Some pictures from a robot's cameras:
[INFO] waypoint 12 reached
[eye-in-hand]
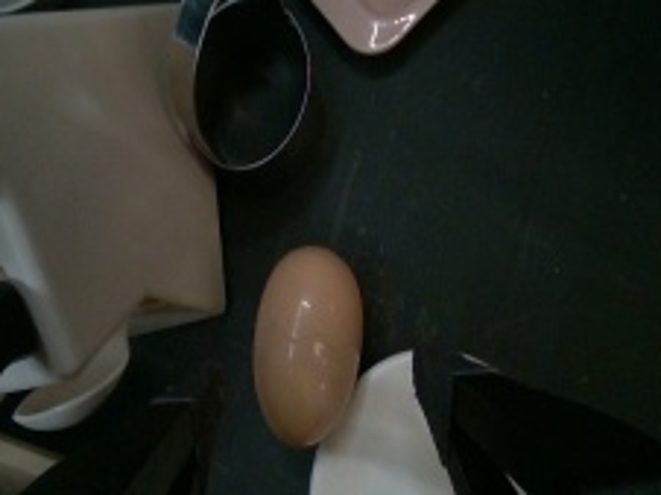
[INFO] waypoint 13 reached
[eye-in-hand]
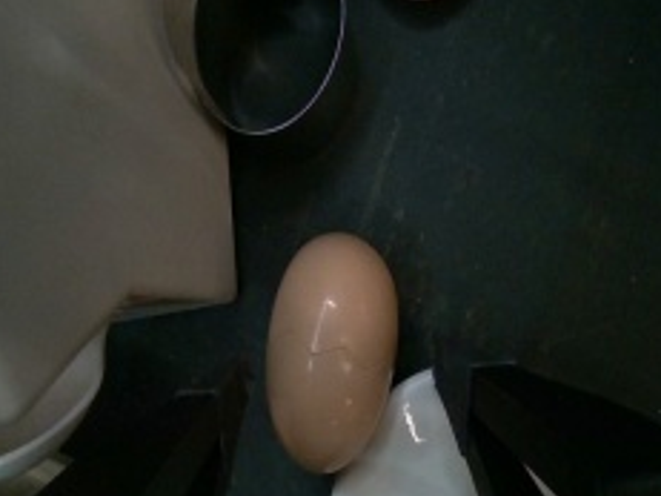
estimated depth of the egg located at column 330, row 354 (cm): 15
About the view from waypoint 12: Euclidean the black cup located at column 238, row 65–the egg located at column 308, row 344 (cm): 13
